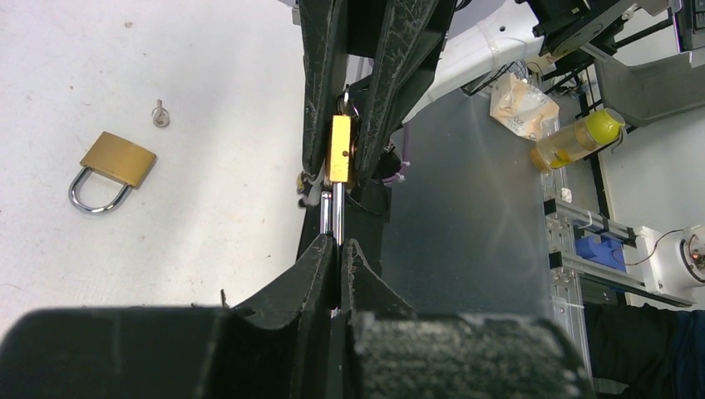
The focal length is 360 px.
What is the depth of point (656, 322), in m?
0.77
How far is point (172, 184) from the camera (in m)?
0.47
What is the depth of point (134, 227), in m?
0.43
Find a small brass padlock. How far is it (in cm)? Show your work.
Position in the image: (118, 160)
Edges: (85, 211), (130, 142)
Size in pixels = sqrt((130 - 85)**2 + (211 - 142)**2) = 82 px
True size ~ 9.7 cm
Distance from the camera = focal length * true size / size in pixels = 360 * 9.7 / 82 = 42.6 cm
